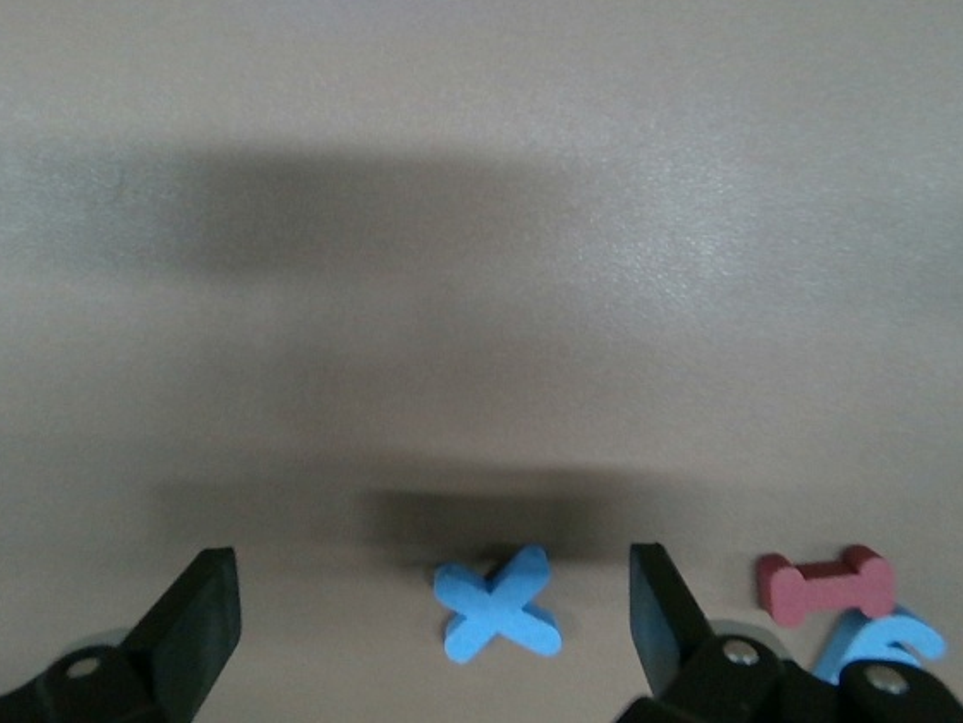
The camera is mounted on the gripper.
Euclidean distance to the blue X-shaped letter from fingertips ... 0.024 m.
